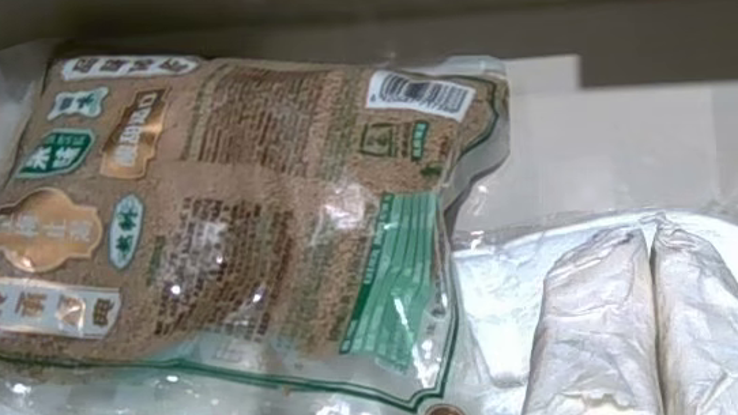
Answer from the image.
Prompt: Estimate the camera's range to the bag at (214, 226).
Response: about 47.0cm

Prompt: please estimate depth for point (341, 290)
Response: about 44.5cm

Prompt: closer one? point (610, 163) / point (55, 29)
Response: point (610, 163)

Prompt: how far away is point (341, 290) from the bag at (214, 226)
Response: about 7.3cm

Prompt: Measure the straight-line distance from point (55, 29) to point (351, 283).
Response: about 26.5cm

